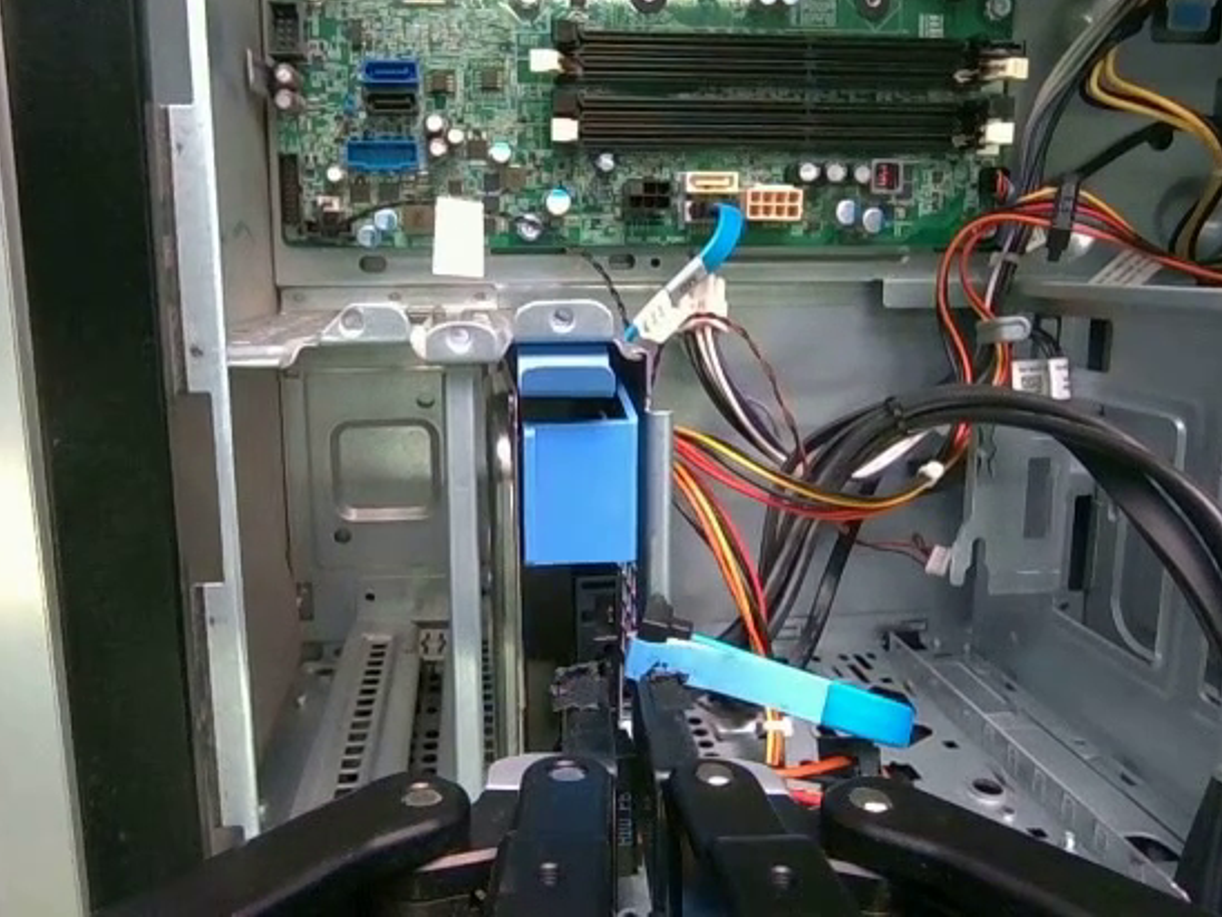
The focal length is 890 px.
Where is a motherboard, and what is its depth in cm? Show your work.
Location: (594, 41)
Opposite edges: (268, 49), (1013, 49)
Size in pixels = 1013 - 268 = 745 px
Real size ~ 24.4 cm
Depth = focal length * real size / size in pixels = 890 * 24.4 / 745 = 29.1 cm
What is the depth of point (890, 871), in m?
0.100
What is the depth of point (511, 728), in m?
0.177
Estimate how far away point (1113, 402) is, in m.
0.263
